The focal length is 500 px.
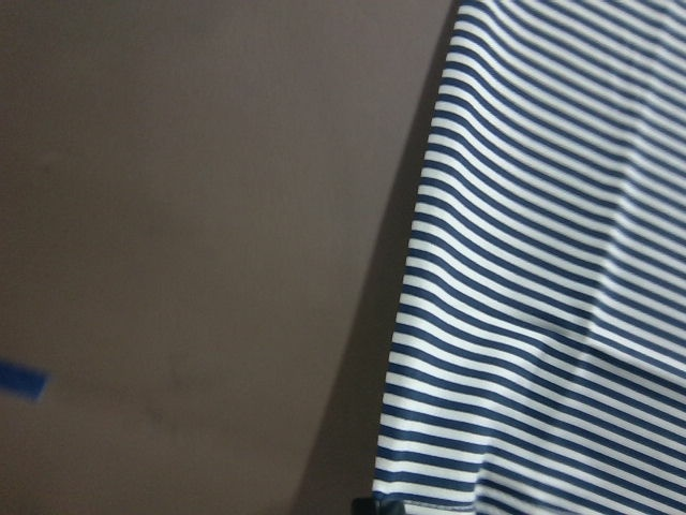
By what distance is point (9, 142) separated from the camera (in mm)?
212

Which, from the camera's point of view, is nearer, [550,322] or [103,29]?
[103,29]

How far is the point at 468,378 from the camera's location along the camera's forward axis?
8.84 inches

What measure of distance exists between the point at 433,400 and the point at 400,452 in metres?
0.026

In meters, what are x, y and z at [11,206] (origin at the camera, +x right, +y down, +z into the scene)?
(-0.142, -0.023, 0.212)

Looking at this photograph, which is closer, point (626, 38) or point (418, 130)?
point (418, 130)

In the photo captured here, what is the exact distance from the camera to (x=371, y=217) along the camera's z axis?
9.00 inches

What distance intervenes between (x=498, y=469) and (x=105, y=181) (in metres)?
0.216

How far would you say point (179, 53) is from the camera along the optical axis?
0.718 feet

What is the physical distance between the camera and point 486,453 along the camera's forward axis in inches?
8.80

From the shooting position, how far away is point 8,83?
0.211 meters

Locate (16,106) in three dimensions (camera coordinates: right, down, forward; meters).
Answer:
(-0.139, -0.066, 0.212)

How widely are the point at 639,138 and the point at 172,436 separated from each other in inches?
10.67

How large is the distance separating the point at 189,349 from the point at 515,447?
0.154m

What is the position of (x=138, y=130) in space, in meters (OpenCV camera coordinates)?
(-0.090, -0.057, 0.218)

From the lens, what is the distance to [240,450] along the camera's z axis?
22.6 cm

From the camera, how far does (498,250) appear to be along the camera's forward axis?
23.9 centimetres

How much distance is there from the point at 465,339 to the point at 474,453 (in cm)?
5.0

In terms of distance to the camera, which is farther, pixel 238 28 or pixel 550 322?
pixel 550 322

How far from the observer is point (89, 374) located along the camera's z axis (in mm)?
217

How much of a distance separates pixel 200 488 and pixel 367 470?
0.248 feet
